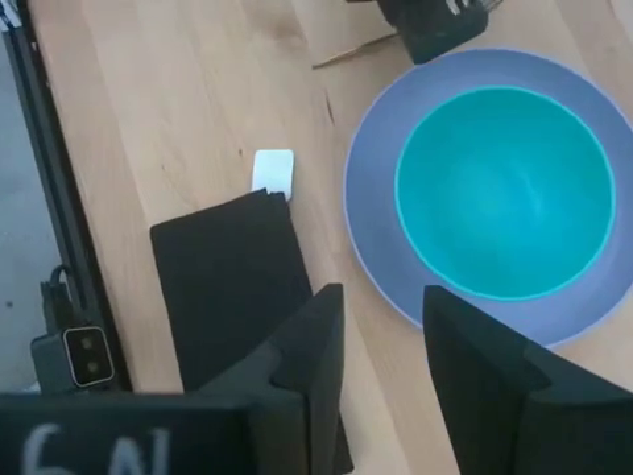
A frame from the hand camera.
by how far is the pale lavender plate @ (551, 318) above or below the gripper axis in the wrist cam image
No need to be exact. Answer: down by 0.13 m
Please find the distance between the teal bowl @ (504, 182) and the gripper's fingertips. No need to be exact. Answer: 0.28 m
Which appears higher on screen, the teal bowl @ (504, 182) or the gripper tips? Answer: the teal bowl @ (504, 182)
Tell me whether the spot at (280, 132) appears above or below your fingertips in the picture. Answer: above
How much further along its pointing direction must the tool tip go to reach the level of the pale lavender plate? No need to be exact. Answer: 0.21 m
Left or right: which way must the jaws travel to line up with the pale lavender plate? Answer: right
